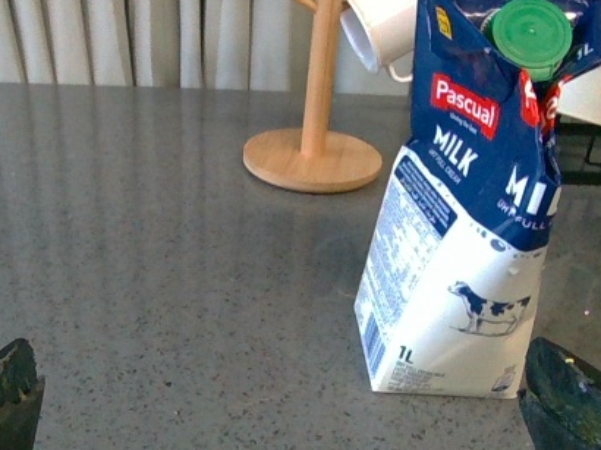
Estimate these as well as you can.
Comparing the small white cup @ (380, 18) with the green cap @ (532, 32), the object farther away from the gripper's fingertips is the small white cup.
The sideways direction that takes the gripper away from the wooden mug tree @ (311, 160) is left.
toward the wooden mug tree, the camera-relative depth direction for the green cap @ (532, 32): farther
